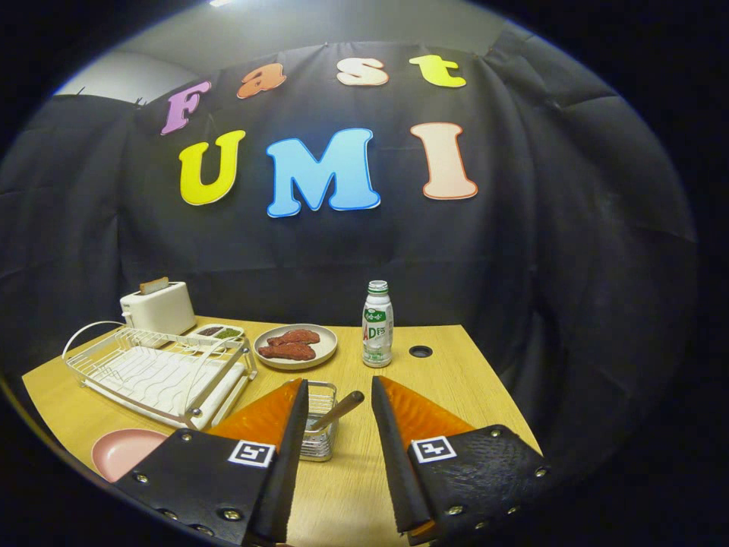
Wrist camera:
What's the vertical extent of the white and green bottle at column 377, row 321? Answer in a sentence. I'd say 198mm.
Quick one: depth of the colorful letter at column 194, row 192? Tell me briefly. 765mm, roughly.
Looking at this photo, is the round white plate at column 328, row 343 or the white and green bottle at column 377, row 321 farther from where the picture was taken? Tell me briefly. Looks like the round white plate.
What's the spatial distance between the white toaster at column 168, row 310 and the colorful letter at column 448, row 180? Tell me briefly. Around 922mm.
